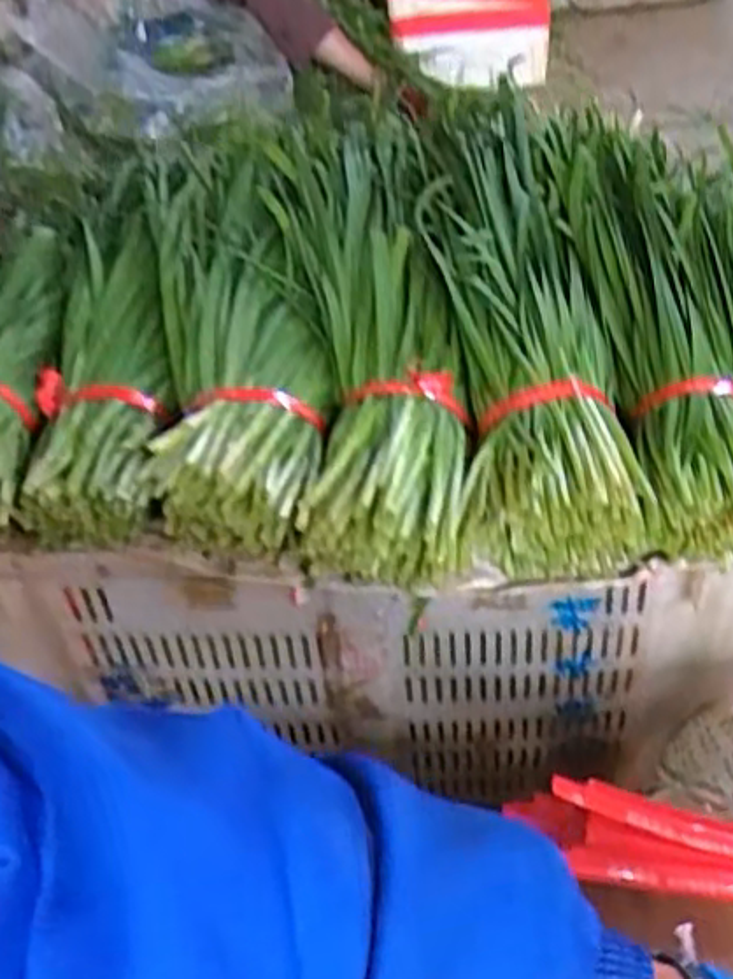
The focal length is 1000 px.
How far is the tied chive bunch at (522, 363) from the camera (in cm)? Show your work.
Endpoints: (502, 84), (572, 580)
True size ≈ 34.4 cm
Size in pixels = √((572 − 502)² + (580 − 84)²) = 501 px
Depth = focal length × true size ÷ size in pixels = 1000 × 34.4 ÷ 501 = 68.7 cm
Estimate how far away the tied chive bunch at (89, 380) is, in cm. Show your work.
Endpoints: (135, 213), (78, 546)
True size ≈ 23.1 cm
Size in pixels = √((135 − 78)² + (546 − 213)²) = 338 px
Depth = focal length × true size ÷ size in pixels = 1000 × 23.1 ÷ 338 = 68.3 cm
